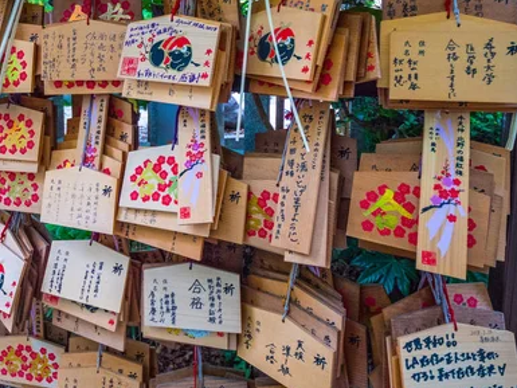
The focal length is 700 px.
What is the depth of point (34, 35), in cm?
101.6
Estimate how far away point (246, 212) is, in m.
0.900
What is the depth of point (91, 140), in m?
0.992
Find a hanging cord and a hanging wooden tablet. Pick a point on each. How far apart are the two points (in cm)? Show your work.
Hanging cord: pixel (271, 35), depth ≈ 82.2 cm
Hanging wooden tablet: pixel (445, 194), depth ≈ 79.7 cm
Gap across the image ≈ 26.7 cm
Depth gap = 82.2 − 79.7 = 2.5 cm
Straight-line distance = √(gap across the image² + depth gap²) = √(26.7² + 2.5²) = 26.8 cm
